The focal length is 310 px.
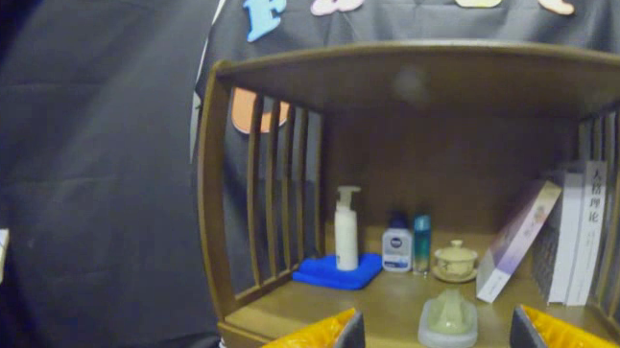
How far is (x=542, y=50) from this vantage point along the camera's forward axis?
7.80 inches

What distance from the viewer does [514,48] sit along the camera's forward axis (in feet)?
0.698

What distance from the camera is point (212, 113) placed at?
40.2cm

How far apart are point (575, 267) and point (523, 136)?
31.1cm

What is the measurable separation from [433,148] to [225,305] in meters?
0.500

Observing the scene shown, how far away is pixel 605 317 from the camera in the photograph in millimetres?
220

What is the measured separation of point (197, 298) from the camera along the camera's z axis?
1.100 meters

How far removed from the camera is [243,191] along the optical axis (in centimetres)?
117.2

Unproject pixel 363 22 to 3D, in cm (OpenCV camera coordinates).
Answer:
(13.9, -65.2, 102.9)

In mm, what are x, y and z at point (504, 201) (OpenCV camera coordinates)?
(366, 61, 502)

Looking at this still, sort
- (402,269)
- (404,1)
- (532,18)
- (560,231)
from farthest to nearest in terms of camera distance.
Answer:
1. (404,1)
2. (532,18)
3. (402,269)
4. (560,231)

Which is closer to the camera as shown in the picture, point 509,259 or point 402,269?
point 509,259

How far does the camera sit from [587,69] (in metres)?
0.194

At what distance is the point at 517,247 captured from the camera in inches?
13.89

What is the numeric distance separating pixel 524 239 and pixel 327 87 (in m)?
0.385

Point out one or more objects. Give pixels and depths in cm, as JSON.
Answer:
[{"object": "countertop", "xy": [383, 317], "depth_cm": 39.2}]

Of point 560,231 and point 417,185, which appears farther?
point 417,185

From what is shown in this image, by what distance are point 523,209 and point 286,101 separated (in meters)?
0.462
